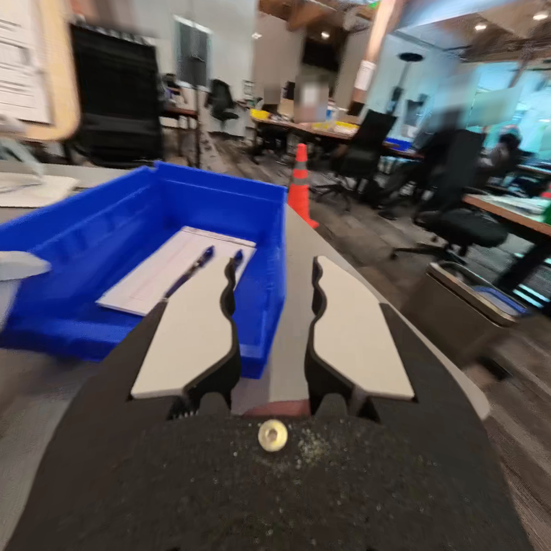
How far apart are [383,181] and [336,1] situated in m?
4.05

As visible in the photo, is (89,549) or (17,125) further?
(17,125)

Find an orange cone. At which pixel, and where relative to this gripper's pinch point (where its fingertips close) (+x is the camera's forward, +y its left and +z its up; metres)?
(301, 182), offset (1.713, -0.207, 0.740)

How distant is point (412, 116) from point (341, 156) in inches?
63.05

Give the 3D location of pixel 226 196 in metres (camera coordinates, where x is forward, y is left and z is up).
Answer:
(0.385, 0.082, 0.132)

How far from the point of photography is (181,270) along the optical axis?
31.4cm

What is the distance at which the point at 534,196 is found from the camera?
4.08 metres

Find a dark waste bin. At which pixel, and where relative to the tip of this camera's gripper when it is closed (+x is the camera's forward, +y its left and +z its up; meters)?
[465, 301], offset (0.963, -0.909, -0.133)

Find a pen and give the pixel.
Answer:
[190,273]

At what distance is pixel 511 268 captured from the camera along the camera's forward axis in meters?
1.09

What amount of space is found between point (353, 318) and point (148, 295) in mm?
253

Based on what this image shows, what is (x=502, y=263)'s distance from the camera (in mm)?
2368

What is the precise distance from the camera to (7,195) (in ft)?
1.31

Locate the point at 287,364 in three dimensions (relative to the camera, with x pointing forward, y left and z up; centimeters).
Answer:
(23.2, -1.2, -9.0)

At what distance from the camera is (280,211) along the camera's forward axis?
344 millimetres

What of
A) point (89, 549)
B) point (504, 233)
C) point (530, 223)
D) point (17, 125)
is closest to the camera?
point (89, 549)

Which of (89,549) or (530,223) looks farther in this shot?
(530,223)

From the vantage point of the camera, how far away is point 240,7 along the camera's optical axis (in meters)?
4.86

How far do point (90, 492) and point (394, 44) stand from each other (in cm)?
747.0

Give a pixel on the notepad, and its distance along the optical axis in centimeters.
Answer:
(143, 283), 28.1 centimeters

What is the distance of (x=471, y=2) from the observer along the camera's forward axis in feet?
10.64
